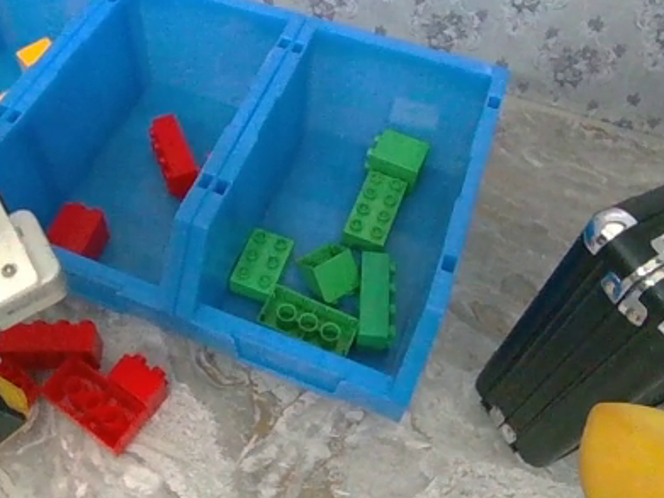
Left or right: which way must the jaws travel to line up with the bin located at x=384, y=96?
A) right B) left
A
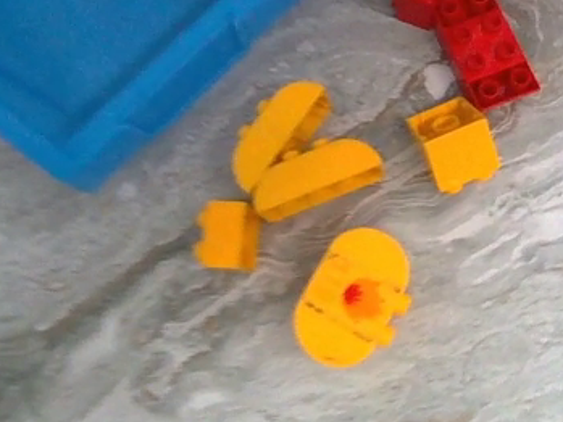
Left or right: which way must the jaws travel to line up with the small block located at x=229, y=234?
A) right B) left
B
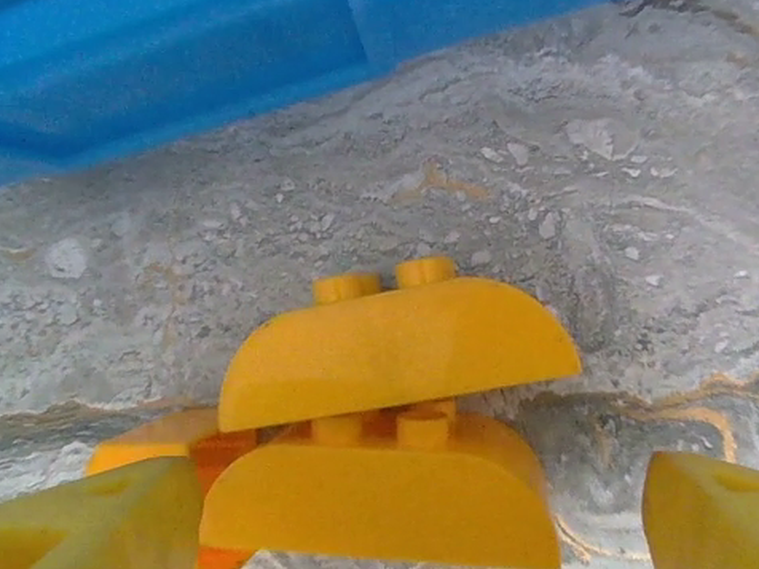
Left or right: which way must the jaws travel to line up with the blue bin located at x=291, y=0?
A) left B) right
A
